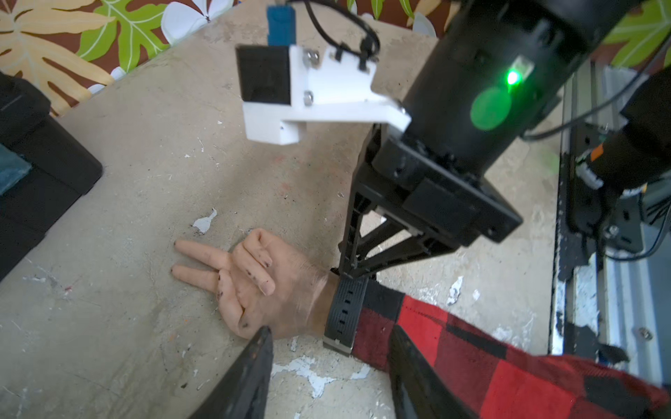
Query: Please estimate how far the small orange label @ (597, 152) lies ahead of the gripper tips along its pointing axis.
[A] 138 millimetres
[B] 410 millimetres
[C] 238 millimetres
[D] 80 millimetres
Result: [C] 238 millimetres
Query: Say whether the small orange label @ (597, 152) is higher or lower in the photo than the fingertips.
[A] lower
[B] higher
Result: [B] higher
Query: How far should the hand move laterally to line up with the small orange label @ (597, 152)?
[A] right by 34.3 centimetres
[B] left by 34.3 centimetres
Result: [A] right by 34.3 centimetres
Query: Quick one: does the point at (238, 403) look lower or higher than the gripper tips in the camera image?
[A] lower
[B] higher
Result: [A] lower
